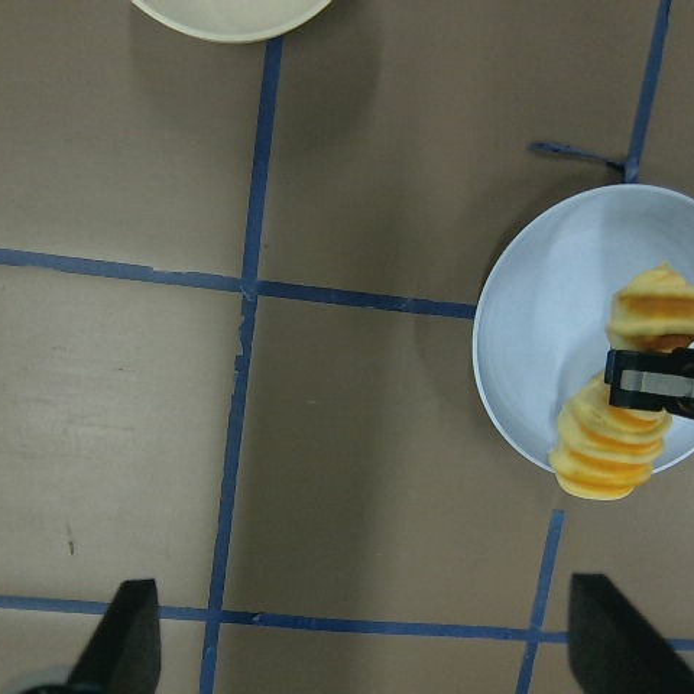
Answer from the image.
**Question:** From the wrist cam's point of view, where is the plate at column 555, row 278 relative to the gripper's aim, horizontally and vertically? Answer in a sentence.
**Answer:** Lining up the fingers on the plate at column 555, row 278 means moving them 153 millimeters to the right and 72 millimeters up.

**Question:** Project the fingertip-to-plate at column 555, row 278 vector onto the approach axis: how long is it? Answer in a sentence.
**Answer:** The approach-axis offset between the TCP and the plate at column 555, row 278 is 306 millimeters.

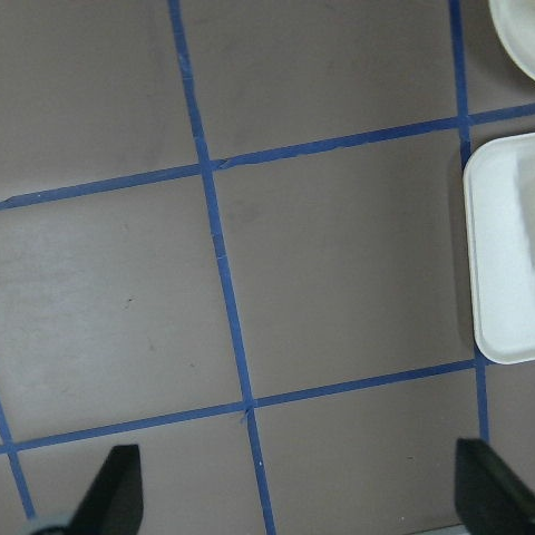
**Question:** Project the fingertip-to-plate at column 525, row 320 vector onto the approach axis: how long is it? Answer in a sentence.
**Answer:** The approach-axis offset between the TCP and the plate at column 525, row 320 is 358 millimeters.

